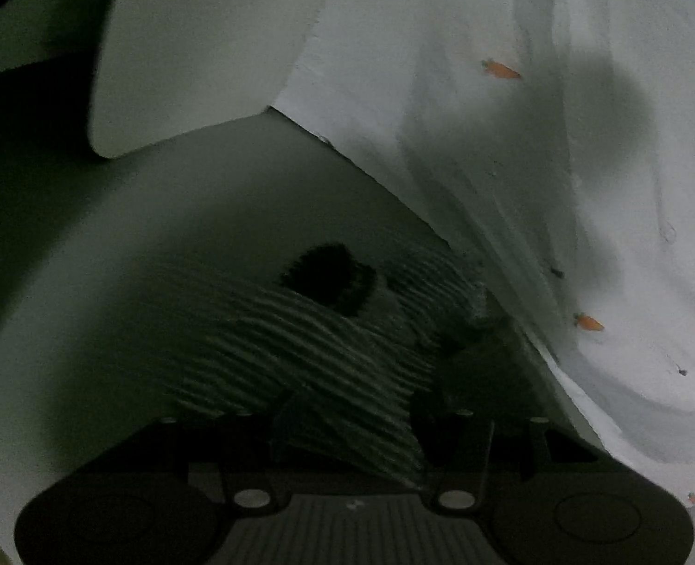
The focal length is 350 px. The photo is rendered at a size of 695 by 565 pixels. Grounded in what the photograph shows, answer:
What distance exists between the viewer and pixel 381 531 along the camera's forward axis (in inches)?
1.91

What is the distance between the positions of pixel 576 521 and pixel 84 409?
295 mm

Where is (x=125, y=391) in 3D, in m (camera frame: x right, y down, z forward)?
(-0.178, 0.083, 0.226)

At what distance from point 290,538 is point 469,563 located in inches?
1.18

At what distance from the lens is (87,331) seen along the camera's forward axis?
0.232m

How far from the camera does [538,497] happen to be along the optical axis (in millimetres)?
51

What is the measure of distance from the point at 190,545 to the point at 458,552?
4.5cm

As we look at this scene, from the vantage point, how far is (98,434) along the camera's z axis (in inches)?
7.63

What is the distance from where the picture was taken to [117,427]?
205mm

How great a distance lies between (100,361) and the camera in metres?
0.226

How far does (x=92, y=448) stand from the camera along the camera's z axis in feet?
0.605

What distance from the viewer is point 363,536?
1.87 inches

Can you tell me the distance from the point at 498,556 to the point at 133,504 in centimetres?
6.6

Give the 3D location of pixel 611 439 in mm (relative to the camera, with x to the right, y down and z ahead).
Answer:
(592, 340, 550)

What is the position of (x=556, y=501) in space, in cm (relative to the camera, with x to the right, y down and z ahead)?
(4.1, 4.2, 4.8)

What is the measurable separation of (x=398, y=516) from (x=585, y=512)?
0.037 m

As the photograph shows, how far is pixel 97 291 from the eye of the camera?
10.04 inches
